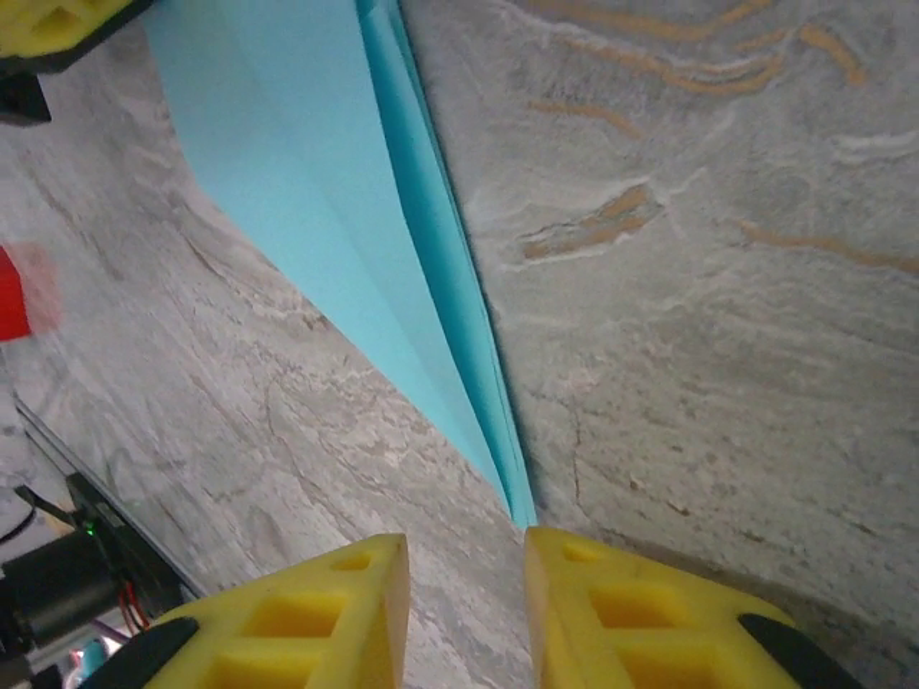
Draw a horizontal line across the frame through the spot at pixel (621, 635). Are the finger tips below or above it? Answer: above
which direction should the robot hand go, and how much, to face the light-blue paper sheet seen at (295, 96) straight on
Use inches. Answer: left: 1.4; up: 2.7
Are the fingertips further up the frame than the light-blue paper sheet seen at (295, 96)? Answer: no
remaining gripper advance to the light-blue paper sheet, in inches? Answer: 2.5
